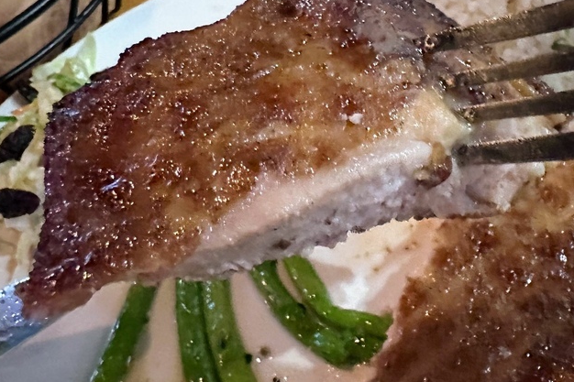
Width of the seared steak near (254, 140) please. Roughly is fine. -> Probably around 45 millimeters.
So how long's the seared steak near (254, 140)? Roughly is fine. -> About 86 millimeters, I think.
